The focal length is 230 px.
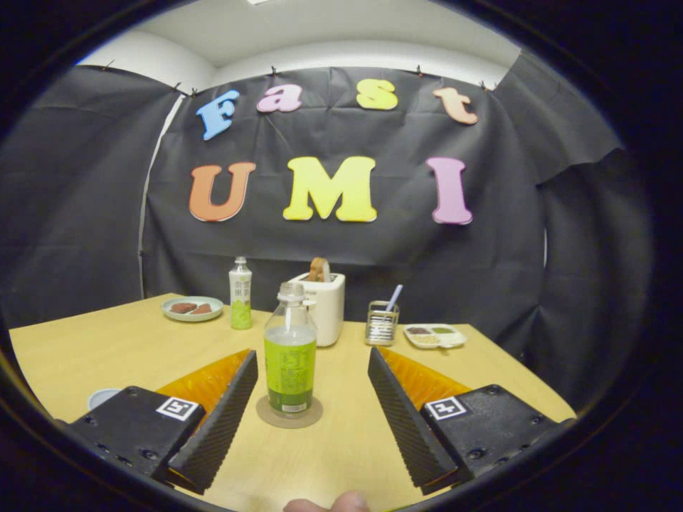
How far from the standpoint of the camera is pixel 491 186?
2.295ft

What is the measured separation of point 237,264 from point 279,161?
20.83 inches

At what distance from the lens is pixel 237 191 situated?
0.801m

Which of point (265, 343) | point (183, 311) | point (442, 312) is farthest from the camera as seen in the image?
point (442, 312)

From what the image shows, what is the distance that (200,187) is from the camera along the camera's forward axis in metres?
0.808

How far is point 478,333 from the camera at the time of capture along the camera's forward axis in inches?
20.84

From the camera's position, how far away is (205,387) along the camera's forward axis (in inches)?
3.15

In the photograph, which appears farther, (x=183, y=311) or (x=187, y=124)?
(x=187, y=124)

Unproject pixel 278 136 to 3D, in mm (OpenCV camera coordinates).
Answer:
(-247, -581, 809)

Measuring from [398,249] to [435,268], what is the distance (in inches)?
5.84

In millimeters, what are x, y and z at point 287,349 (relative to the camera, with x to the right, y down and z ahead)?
(-55, 114, 220)

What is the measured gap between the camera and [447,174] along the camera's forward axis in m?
0.730

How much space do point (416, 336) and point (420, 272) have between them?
29.0 cm

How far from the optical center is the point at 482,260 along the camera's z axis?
0.704 m

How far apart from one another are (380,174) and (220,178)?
0.643 metres

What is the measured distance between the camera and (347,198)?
77.7 centimetres

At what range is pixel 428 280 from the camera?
2.416ft

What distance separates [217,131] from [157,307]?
0.942 metres

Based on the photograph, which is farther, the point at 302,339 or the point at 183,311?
the point at 183,311

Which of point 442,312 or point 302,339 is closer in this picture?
point 302,339

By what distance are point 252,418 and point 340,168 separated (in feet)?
2.801

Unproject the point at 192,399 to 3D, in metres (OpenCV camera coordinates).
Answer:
(-0.066, 0.076, 0.067)

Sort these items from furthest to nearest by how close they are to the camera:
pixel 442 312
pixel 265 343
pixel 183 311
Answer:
pixel 442 312
pixel 183 311
pixel 265 343
